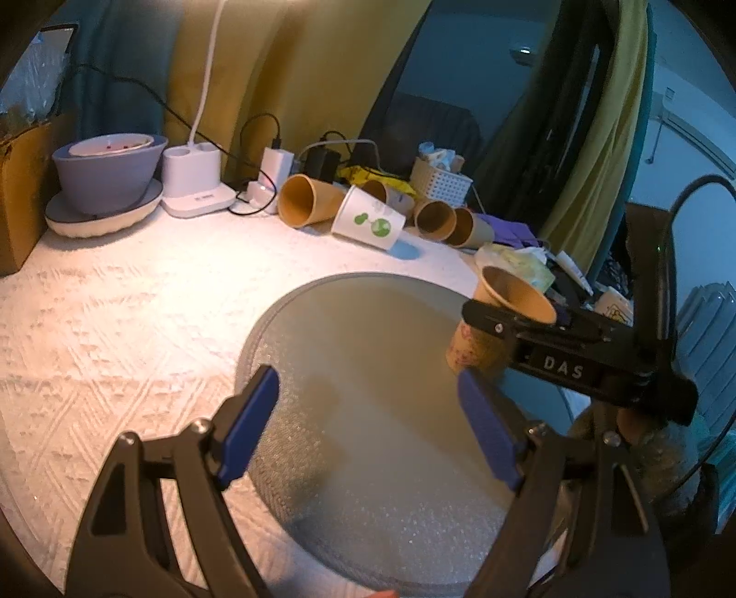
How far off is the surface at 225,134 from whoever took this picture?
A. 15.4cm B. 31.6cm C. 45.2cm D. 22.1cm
B. 31.6cm
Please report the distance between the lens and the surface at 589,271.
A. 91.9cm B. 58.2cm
A. 91.9cm
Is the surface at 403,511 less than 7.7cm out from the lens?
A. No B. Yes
A. No
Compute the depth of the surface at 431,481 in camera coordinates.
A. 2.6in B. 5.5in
B. 5.5in
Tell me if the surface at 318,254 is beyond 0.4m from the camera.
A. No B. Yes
A. No
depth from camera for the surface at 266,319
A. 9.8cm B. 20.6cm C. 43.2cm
B. 20.6cm
